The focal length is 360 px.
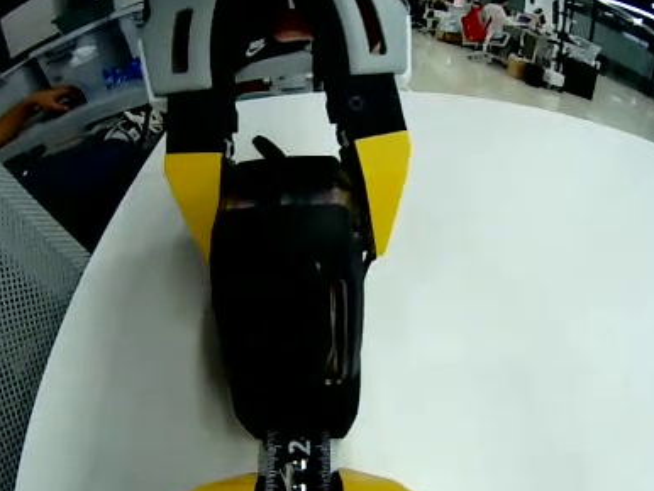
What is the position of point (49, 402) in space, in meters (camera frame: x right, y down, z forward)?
(-0.142, 0.074, 0.130)

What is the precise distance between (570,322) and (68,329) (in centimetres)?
28.9

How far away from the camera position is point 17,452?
117 mm

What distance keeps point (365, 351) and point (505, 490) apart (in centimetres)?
8.9

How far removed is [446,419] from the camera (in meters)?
0.130

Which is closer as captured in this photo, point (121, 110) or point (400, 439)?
point (400, 439)

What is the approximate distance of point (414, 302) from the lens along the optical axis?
17.8 centimetres

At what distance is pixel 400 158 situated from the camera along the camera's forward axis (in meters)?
0.124

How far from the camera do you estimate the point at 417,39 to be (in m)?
4.909

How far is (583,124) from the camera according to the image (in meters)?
0.446

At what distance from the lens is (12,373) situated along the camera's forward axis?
0.139 metres

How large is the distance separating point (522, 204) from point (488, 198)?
0.030 m

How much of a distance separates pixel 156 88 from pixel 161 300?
4.66 inches

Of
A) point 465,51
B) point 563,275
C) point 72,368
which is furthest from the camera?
point 465,51

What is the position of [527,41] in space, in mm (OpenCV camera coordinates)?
(2589, -2753, 3551)

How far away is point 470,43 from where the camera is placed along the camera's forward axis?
4188 millimetres

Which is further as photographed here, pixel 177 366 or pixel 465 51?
pixel 465 51

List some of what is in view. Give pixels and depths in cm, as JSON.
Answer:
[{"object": "blade", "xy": [299, 471], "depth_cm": 10.1}]
